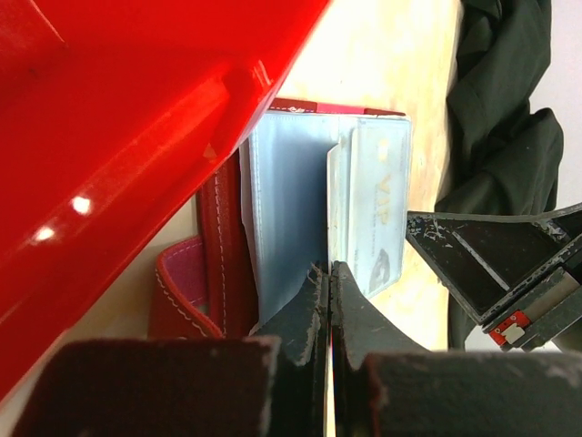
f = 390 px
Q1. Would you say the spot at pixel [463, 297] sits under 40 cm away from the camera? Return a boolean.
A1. True

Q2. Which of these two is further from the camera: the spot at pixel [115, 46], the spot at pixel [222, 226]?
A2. The spot at pixel [222, 226].

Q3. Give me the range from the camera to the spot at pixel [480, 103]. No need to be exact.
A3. 32 cm.

